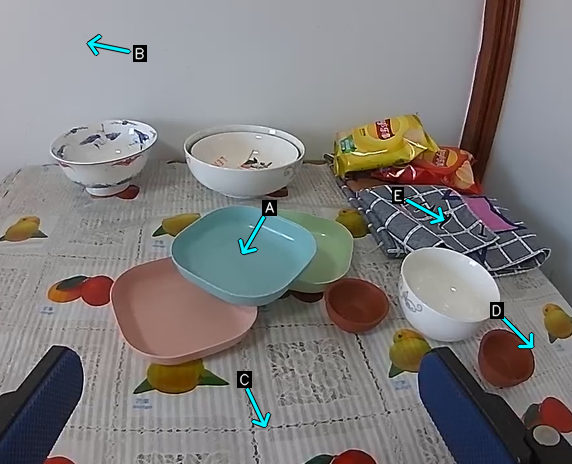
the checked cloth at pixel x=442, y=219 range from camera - 22.9 in.
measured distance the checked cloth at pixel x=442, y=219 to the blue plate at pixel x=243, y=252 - 12.4 in.
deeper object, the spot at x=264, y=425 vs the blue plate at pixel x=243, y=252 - The blue plate at pixel x=243, y=252.
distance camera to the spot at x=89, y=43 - 23.1 in.
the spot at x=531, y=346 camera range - 16.4 in.
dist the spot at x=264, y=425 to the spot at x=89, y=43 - 25.6 in.
